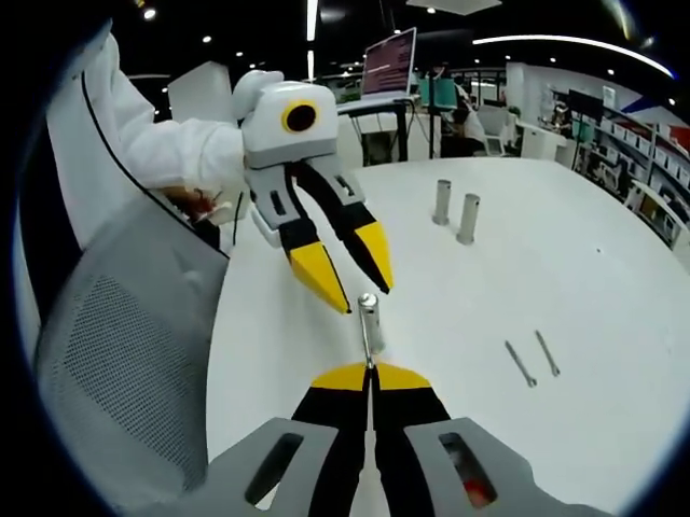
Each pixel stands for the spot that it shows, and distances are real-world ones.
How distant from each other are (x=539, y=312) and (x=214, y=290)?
0.398m

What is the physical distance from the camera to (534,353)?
153 mm

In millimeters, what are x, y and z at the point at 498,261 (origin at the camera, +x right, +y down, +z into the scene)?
(175, -4, 250)

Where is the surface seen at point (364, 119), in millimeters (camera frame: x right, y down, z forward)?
(54, -1221, 1649)

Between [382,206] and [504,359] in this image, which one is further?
[382,206]

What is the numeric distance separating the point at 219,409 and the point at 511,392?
24.6cm

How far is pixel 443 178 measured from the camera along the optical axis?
1.515ft

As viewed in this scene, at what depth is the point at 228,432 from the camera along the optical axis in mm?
128

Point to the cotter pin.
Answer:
(369,349)

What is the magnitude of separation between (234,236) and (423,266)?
31.4cm

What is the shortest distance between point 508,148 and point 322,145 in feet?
11.465

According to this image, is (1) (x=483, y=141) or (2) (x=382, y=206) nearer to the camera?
(2) (x=382, y=206)

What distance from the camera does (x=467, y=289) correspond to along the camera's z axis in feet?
0.734

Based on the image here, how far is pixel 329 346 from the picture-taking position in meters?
0.193

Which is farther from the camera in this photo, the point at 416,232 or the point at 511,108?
the point at 511,108

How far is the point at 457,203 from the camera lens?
14.59 inches

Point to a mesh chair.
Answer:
[128,355]

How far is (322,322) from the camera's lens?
21.4 cm

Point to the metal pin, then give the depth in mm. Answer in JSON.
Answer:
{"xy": [369, 316], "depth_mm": 149}

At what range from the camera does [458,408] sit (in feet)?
0.445
